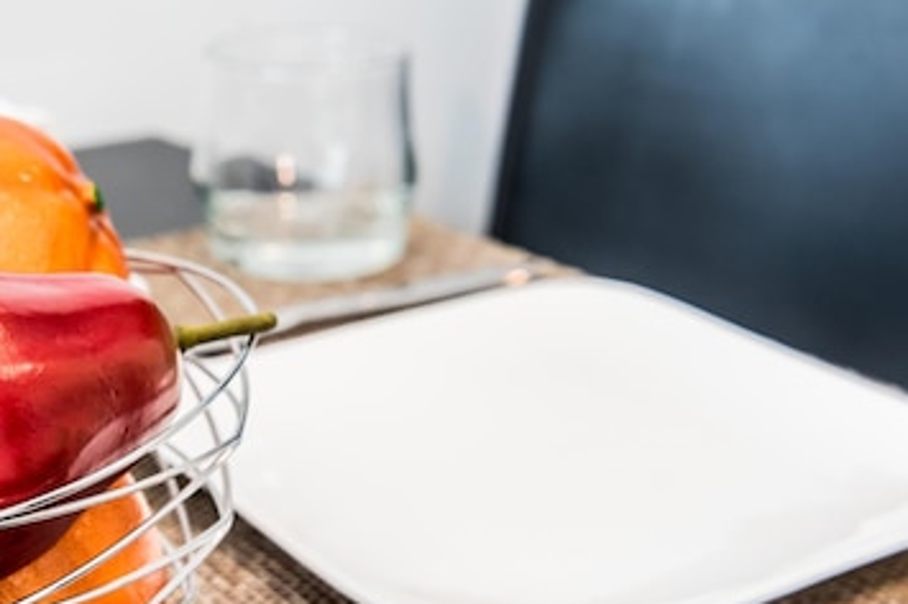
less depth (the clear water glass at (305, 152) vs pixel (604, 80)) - the clear water glass at (305, 152)
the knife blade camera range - 78 centimetres
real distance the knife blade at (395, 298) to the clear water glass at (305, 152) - 12 centimetres
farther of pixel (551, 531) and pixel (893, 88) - pixel (893, 88)
